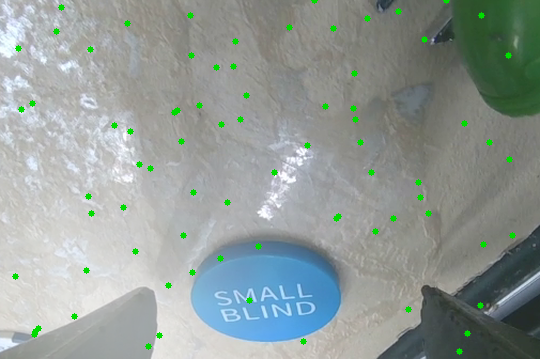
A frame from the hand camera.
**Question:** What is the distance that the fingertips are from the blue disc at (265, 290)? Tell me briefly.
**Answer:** The distance from the fingertips to the blue disc at (265, 290) is 0.8 cm.

